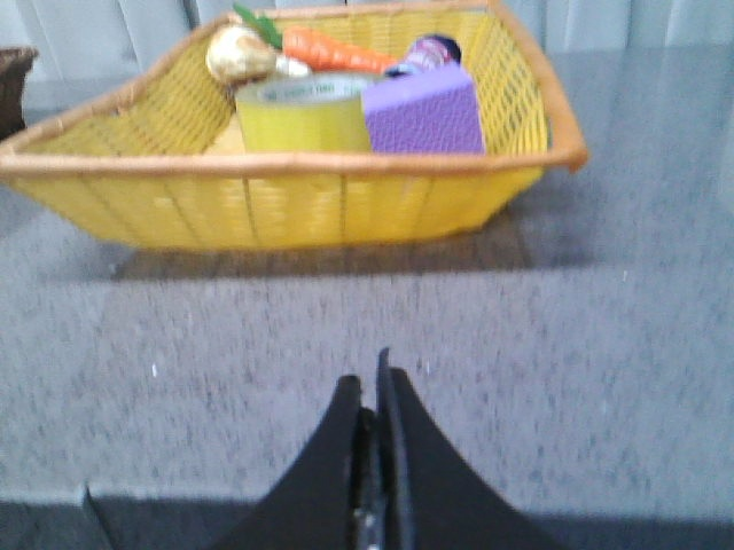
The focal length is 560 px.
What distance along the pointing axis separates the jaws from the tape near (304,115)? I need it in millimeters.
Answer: 258 mm
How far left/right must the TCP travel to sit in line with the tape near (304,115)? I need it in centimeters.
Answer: Left: 4.1 cm
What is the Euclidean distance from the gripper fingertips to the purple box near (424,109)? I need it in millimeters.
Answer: 211 mm
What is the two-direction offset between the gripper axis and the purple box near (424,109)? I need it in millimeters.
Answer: Right: 27 mm and up: 42 mm
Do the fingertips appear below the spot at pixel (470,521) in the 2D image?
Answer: No
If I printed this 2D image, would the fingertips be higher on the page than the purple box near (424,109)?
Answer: No
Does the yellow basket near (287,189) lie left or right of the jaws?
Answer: Left
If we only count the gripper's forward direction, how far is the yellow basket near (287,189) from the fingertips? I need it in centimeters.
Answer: 17.0 cm
